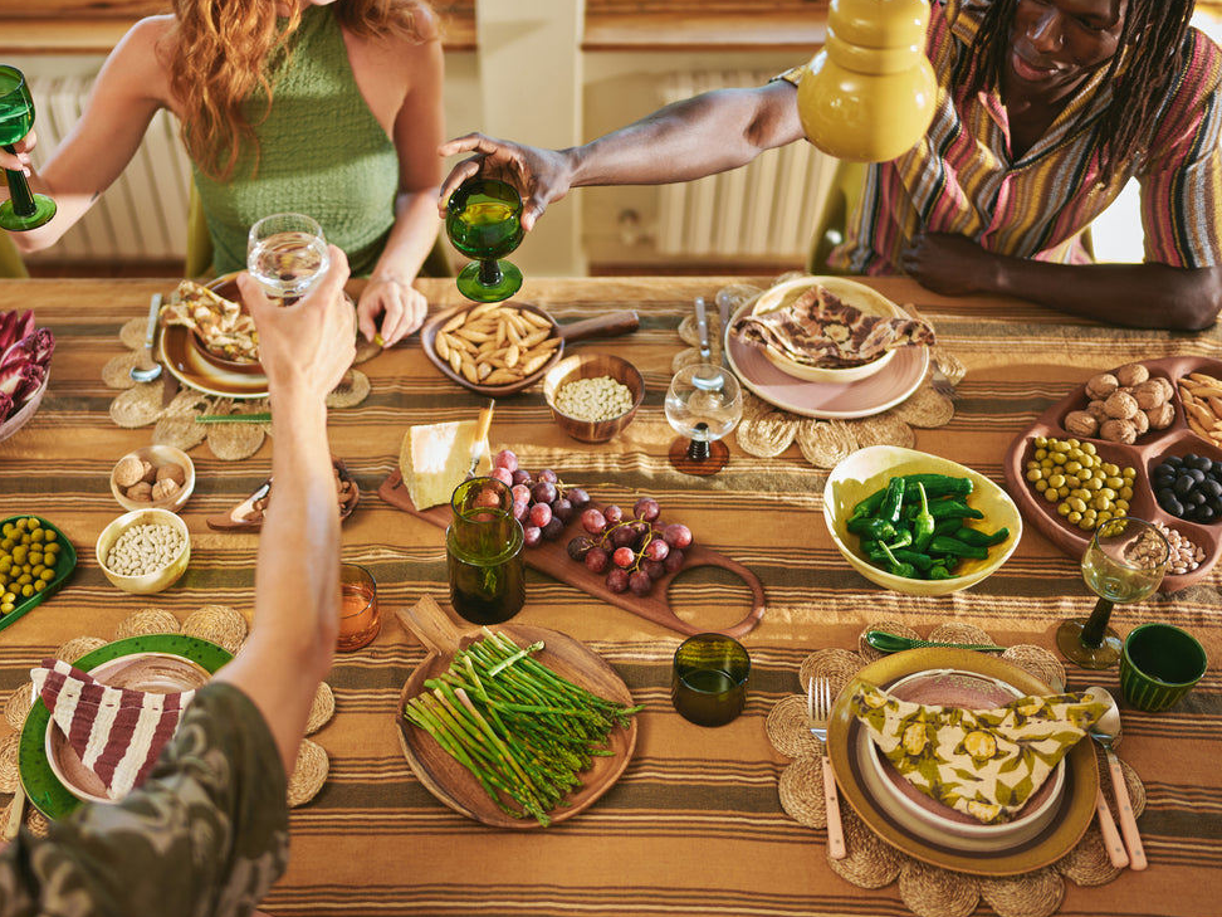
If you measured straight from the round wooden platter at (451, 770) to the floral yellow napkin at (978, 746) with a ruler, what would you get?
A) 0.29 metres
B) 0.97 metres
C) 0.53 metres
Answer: C
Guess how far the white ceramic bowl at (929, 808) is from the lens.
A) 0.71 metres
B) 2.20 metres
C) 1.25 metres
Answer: C
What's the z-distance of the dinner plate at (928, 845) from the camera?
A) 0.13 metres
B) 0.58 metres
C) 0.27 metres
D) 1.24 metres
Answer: D
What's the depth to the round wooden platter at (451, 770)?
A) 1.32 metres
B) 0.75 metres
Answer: A
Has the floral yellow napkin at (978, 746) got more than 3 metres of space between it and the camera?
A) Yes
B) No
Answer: B
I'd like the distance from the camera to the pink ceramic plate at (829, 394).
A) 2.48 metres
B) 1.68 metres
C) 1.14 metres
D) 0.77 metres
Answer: B
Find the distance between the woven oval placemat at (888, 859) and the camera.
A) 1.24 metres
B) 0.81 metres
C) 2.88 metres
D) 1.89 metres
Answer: A
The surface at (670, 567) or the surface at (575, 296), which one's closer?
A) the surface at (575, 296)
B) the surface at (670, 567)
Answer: B
